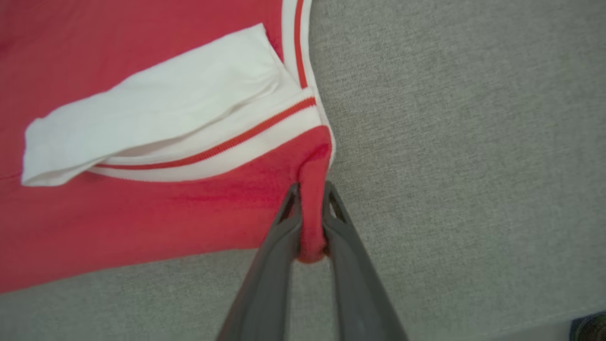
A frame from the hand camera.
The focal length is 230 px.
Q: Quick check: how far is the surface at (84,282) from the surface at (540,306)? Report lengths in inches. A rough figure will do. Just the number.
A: 10
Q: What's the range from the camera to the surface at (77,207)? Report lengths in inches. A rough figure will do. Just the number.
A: 5
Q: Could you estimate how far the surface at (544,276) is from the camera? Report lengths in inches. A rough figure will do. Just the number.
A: 4
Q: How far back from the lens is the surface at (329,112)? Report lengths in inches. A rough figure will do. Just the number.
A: 5
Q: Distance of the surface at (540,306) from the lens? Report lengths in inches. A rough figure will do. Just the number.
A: 4
